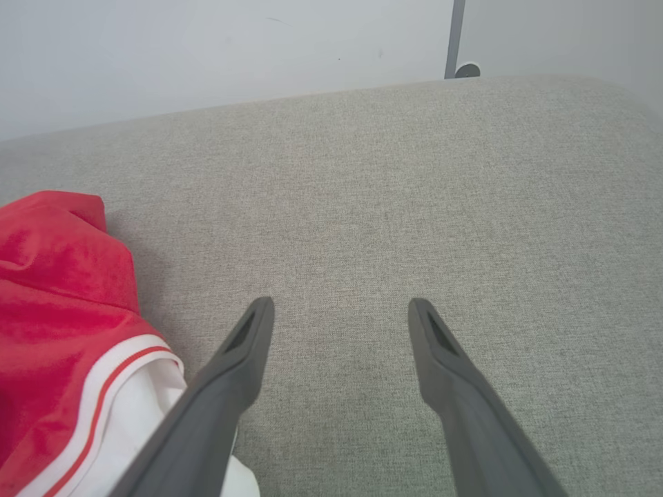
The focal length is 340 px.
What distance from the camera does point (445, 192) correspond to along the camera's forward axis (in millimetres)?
259

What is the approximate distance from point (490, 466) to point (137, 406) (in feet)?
0.497

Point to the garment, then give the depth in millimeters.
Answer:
[12,303], 172 millimeters

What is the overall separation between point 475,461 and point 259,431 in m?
0.141

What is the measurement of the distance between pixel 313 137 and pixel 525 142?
0.610ft

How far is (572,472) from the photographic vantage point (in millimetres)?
155

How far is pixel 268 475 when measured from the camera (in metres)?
0.168

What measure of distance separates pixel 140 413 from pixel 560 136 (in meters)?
0.362

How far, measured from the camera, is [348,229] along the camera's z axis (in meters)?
0.245

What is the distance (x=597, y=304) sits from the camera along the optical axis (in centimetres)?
19.8

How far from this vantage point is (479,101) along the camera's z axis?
336mm

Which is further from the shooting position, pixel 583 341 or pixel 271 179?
pixel 271 179

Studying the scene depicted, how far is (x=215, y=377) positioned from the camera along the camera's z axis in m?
0.076

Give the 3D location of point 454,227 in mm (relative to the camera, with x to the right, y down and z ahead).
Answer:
(86, -15, 238)

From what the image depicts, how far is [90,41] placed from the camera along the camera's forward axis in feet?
1.603

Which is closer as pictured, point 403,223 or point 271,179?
point 403,223

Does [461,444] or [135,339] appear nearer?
[461,444]

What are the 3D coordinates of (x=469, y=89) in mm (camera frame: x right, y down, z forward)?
(145, -167, 356)
